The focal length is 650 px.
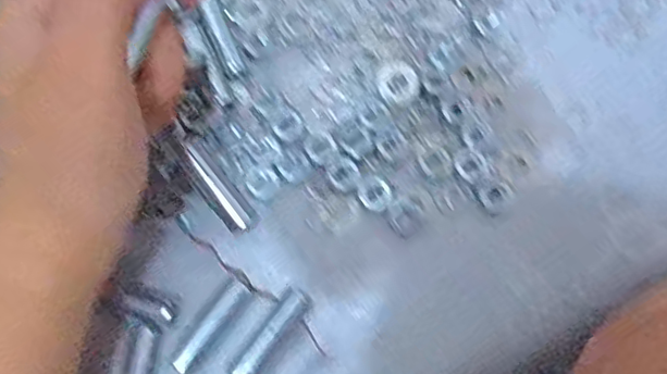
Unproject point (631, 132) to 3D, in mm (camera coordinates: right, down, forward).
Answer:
(119, -22, 269)

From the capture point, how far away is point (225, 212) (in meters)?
0.249

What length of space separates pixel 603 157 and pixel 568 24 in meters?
0.062

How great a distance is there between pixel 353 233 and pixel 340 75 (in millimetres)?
70

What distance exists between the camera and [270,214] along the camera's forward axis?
10.05 inches

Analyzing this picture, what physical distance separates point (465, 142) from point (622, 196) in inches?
2.47

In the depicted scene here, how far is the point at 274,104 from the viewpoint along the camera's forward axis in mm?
270

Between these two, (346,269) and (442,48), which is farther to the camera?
(442,48)

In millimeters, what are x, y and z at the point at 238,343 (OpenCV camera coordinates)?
(-35, 58, 239)

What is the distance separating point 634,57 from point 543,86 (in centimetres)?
4.2

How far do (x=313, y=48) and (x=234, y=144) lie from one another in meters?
0.056

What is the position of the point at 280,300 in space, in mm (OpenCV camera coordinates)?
(-20, 43, 246)

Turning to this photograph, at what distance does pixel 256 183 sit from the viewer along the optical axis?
25.8 cm

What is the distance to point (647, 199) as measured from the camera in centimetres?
25.9

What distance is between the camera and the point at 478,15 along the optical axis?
286 mm

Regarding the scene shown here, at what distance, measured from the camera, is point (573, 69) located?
280 millimetres

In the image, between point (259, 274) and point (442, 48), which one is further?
point (442, 48)

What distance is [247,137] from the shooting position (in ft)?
0.870

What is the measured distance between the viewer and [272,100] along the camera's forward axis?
0.887 ft

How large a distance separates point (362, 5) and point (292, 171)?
8.5 centimetres
